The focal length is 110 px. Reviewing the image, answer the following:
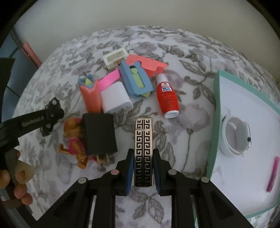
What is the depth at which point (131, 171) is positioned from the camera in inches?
3.60

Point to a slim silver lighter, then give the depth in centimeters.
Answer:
(143,135), 11.9 centimeters

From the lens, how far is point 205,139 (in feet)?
0.430

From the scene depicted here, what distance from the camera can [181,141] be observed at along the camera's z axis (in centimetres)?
13.6

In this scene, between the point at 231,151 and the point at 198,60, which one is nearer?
the point at 231,151

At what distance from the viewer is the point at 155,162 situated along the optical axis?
97mm

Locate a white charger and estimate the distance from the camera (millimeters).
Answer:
(116,98), 142 millimeters

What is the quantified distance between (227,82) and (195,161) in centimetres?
15.8

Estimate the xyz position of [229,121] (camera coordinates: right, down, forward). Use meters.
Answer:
(0.139, -0.003, 0.130)

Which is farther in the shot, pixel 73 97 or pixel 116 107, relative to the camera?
pixel 73 97

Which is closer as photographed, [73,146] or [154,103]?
[73,146]

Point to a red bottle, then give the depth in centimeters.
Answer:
[168, 95], 14.1 centimeters

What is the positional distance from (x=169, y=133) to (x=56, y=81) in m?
0.350

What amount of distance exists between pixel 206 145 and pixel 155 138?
75 millimetres

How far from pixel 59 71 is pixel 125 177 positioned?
15.87 inches

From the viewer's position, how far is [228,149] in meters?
0.101

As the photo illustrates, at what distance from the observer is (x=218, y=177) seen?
106 millimetres

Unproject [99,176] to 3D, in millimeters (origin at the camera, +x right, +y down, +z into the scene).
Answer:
(-61, 75, 132)

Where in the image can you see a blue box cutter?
(137, 81)

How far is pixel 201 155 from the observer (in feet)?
0.410

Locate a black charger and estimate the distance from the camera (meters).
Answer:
(98, 133), 0.120 meters

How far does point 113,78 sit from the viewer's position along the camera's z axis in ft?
0.503
